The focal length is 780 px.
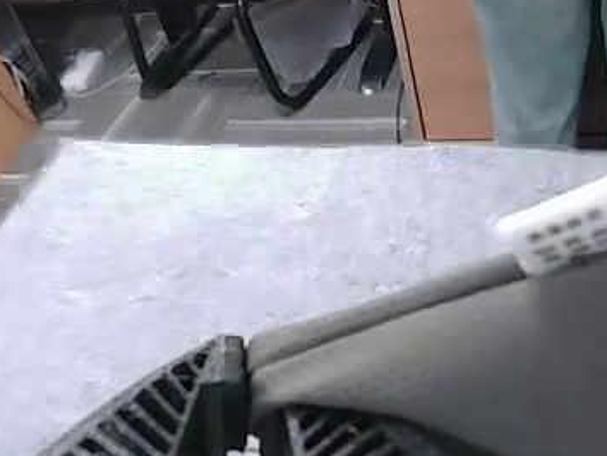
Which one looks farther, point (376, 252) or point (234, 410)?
point (376, 252)

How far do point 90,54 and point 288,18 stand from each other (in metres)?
0.621

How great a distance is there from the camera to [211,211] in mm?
523

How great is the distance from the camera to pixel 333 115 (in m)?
1.781

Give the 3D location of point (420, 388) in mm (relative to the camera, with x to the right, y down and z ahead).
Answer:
(17, 23, 111)

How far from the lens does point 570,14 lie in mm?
943

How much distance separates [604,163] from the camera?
1.534ft

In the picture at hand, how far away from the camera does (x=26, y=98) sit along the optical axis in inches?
80.41

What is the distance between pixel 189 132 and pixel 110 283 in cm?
141.5

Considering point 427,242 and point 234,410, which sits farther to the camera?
point 427,242

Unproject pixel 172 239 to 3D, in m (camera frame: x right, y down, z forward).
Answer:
(-0.087, 0.007, 0.513)

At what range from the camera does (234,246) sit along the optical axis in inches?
19.40

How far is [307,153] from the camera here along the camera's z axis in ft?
1.784

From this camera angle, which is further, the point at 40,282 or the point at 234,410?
the point at 40,282

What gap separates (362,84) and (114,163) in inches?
51.12

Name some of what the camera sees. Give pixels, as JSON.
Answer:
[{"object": "dark shirt", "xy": [602, 381]}, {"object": "white label", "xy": [568, 227]}]

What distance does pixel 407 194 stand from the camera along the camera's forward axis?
0.490 meters
